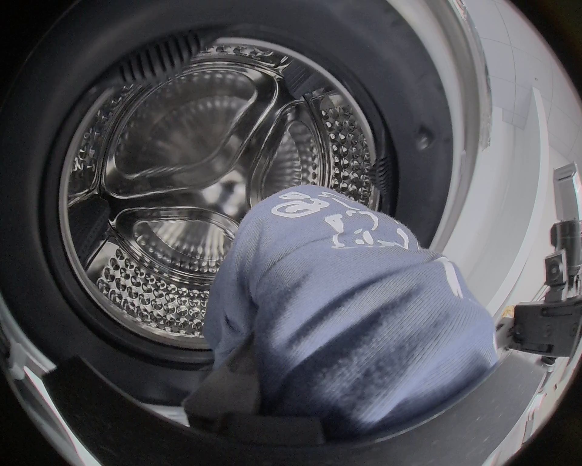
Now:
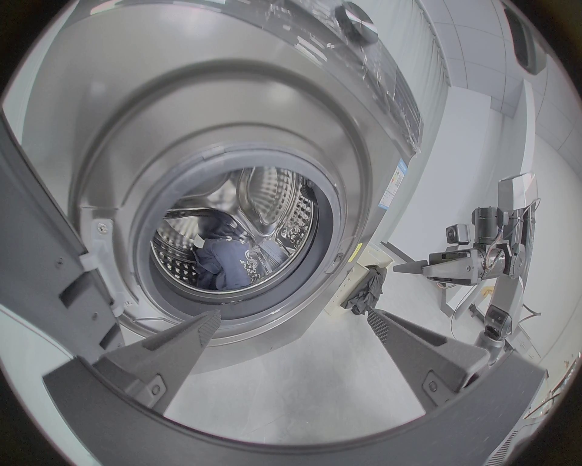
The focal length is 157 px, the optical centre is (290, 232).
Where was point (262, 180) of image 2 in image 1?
[282, 177]
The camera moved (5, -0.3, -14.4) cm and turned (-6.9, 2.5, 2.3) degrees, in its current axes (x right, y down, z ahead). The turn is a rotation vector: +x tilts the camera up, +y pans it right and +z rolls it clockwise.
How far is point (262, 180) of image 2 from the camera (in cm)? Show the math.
Match in image 1: (282, 177)
Lens distortion: small
Without the rotation = (282, 177) rotated by (6.9, -2.5, -2.3) degrees = (272, 155)
Shift in y = 155 - 180 = -25 px
Pixels from centre = 155 - 232 = -77 px
Depth = (focal length · move down - pixels from centre · move ahead) / shift = (157 · (-0.3) - (-77) · (-14.4)) / (-25) = (-47.1 - 1108.8) / (-25) = -1155.9 / (-25) = 46.2 cm
